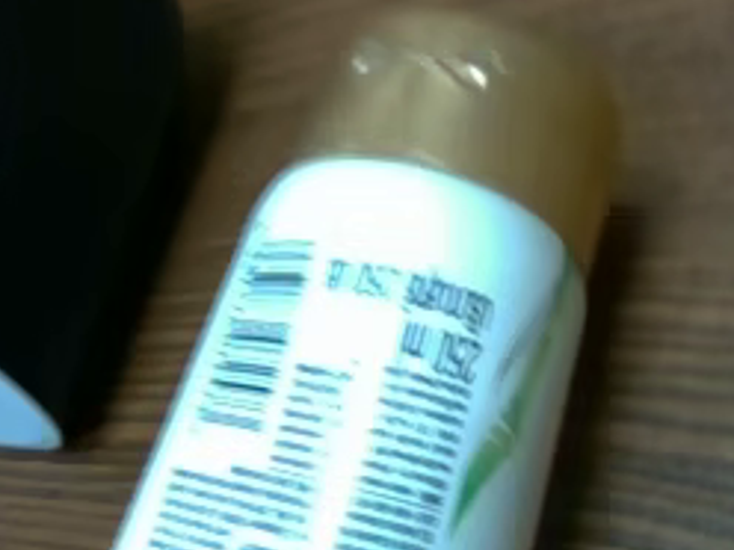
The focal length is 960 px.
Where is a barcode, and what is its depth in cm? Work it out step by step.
Location: (247, 374)
Edge pixels: (231, 425), (284, 240)
Size in pixels = √((284 − 231)² + (425 − 240)²) = 192 px
True size ≈ 2.6 cm
Distance = focal length × true size / size in pixels = 960 × 2.6 / 192 = 13.0 cm
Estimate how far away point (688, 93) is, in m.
0.166
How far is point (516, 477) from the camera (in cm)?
12.1
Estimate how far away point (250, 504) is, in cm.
11.7
